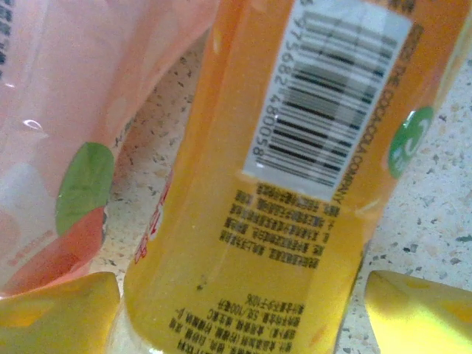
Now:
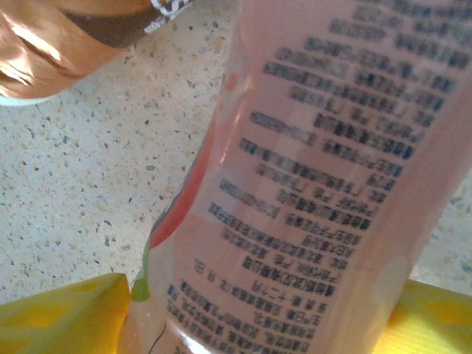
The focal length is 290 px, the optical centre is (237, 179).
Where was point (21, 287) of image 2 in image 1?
out of view
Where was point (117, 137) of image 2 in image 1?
out of view
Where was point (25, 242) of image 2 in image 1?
out of view
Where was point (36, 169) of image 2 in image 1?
out of view
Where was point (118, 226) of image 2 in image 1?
out of view
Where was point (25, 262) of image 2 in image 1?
out of view
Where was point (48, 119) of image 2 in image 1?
out of view
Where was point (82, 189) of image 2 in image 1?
out of view
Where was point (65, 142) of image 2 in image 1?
out of view
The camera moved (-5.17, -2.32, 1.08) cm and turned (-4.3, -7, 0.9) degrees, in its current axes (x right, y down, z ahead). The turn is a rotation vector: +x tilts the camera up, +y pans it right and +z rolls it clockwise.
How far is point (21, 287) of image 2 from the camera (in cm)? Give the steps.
Match in image 1: out of view, so can't triangulate
Depth by eye ≈ 16.6 cm
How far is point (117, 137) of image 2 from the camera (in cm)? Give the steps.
Match in image 1: out of view, so can't triangulate
Depth by eye ≈ 13.0 cm
